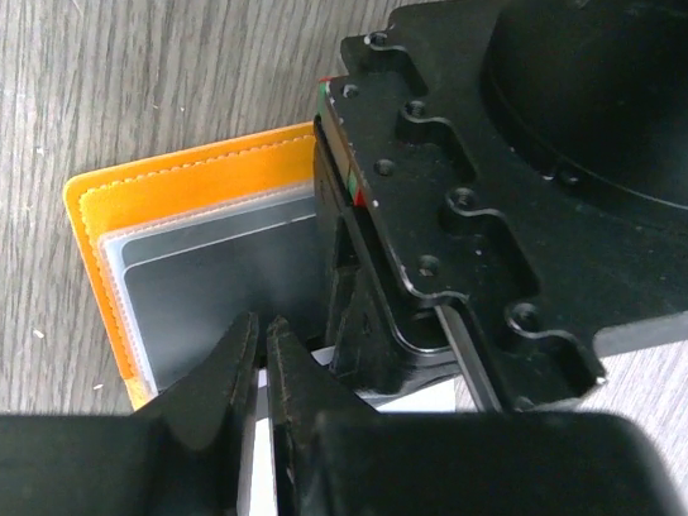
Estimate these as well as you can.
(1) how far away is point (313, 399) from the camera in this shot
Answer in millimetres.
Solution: About 86 millimetres
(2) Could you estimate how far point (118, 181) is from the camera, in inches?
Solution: About 5.0 inches
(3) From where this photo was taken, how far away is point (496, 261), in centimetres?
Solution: About 8.6 centimetres
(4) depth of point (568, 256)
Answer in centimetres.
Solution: About 8.3 centimetres
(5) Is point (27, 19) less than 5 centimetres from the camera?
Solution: No
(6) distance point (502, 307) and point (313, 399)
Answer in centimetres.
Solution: About 3.2 centimetres
